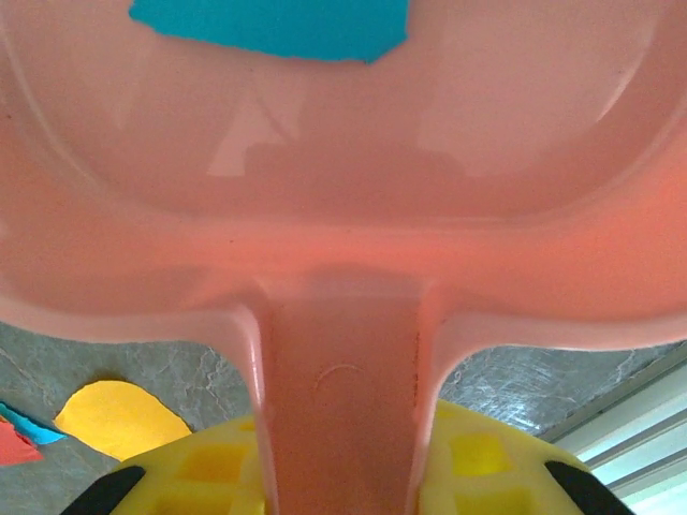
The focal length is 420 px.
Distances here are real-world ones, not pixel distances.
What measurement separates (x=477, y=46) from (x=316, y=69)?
2.9 centimetres

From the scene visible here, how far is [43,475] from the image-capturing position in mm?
242

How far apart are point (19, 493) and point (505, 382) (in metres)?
0.294

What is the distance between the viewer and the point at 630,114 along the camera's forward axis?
3.06 inches

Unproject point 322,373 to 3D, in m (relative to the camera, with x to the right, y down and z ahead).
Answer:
(-0.002, 0.016, 0.060)

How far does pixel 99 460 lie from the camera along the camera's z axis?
0.746 ft

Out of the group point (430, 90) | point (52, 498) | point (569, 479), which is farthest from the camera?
point (52, 498)

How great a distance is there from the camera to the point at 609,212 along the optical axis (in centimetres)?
7.6

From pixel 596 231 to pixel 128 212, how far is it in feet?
0.282

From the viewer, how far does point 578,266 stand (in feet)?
0.226

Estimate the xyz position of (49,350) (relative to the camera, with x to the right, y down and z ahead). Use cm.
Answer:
(-11.5, 3.7, 16.6)

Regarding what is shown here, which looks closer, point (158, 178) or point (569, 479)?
point (569, 479)

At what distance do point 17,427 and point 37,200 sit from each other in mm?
190

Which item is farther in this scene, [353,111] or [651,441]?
[651,441]

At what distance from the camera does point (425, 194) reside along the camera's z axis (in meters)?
0.081

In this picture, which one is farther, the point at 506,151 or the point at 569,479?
the point at 506,151

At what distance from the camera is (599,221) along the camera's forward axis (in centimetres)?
7.6

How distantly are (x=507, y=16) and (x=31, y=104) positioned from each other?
88mm

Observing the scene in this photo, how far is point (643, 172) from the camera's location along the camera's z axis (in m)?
0.076

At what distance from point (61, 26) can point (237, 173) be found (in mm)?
41

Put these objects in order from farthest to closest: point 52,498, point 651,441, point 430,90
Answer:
point 52,498 > point 651,441 > point 430,90

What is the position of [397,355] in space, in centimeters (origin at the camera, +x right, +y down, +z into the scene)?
(0.8, 1.4, 5.9)

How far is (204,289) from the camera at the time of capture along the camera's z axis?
0.060 m
